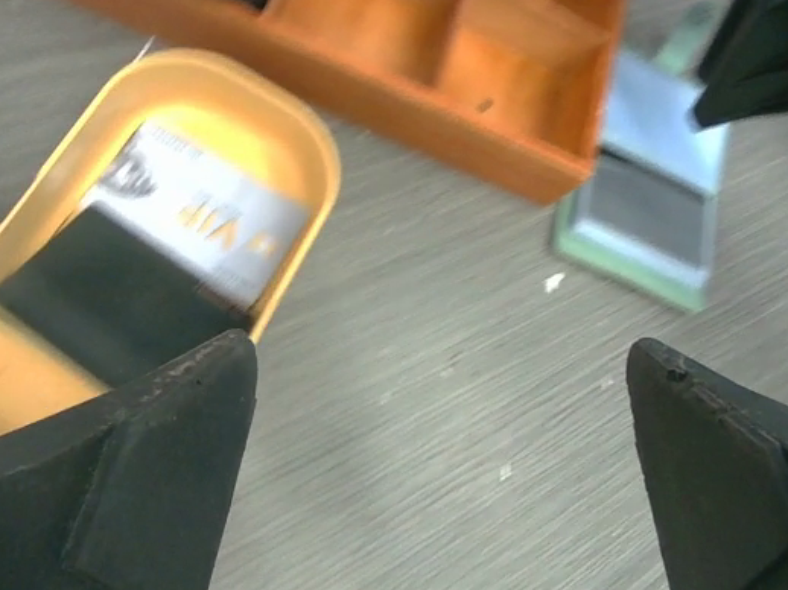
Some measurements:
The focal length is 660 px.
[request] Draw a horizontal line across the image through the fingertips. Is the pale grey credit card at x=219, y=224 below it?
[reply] no
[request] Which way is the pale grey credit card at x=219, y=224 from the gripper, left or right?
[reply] left
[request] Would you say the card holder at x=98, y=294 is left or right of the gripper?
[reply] left
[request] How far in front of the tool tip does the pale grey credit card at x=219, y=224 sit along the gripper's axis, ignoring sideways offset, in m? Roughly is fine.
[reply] 0.13 m
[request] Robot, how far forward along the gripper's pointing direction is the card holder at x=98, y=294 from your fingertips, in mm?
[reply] 82 mm
